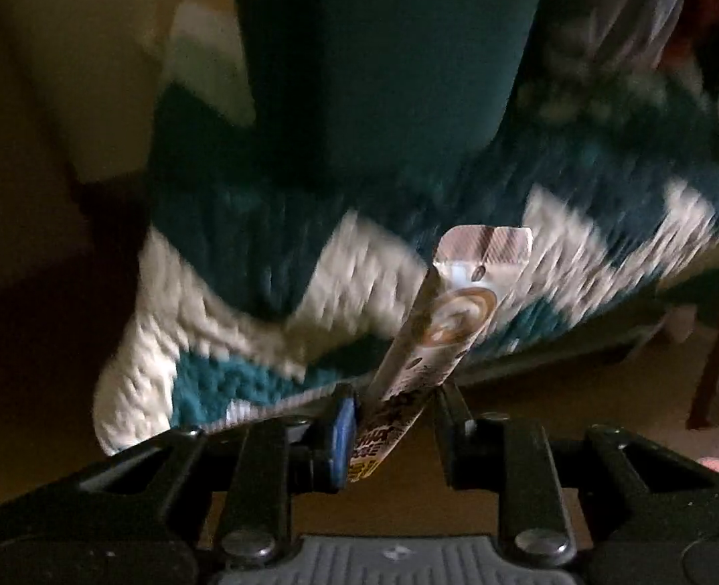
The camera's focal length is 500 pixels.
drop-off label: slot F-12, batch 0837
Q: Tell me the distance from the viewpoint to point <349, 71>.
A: around 10.7 inches
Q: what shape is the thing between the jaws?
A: Long, narrow and flat-ended
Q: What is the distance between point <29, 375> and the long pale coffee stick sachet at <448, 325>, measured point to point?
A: around 30.6 inches
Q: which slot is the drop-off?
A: The drop-off is slot F-12.
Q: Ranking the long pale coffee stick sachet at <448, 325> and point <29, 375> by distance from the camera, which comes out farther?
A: point <29, 375>
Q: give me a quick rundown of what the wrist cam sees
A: The view is dim, with dark gripper jaws at the bottom and a slim packet between them. Behind that is a chunky knitted or crocheted textile in cream, dark and teal zigzags. A dark green, smooth-sided object sits on or against the textile near the top.
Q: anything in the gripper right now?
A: A slim stick packet
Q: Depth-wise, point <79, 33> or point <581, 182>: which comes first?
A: point <581, 182>
